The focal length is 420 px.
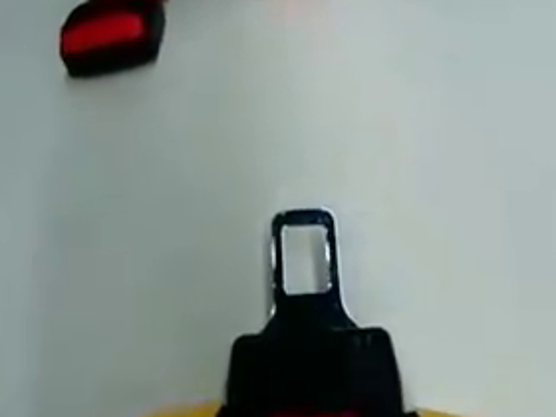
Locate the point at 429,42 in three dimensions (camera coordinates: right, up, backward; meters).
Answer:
(0.077, 0.086, -0.195)

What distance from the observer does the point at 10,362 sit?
137 millimetres

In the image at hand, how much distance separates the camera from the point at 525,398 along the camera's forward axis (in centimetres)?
11.9

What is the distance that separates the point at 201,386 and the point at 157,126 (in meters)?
0.112

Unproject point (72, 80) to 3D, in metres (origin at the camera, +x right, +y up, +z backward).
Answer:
(-0.112, 0.070, -0.201)

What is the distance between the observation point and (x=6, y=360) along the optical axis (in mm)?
137

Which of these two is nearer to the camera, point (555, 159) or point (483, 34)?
point (555, 159)

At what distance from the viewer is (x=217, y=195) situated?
0.162 meters

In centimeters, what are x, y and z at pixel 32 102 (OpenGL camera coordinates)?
(-13.5, 6.0, -19.8)

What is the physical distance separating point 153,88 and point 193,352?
0.408 feet

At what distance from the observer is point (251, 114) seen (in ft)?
0.587

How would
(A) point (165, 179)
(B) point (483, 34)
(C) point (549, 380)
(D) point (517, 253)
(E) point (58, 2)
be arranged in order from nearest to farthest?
(C) point (549, 380) < (D) point (517, 253) < (A) point (165, 179) < (B) point (483, 34) < (E) point (58, 2)

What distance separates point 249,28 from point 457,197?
13.4cm

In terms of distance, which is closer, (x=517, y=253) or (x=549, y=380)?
(x=549, y=380)

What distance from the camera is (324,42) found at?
19.7cm

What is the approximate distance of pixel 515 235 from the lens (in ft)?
0.479

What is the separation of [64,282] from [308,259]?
9.7 centimetres

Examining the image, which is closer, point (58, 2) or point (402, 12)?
point (402, 12)

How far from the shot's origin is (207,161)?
0.169m

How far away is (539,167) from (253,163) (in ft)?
0.408

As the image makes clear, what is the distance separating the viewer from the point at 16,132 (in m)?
0.190

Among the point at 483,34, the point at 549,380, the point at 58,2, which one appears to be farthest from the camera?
the point at 58,2

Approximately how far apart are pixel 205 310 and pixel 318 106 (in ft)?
0.320
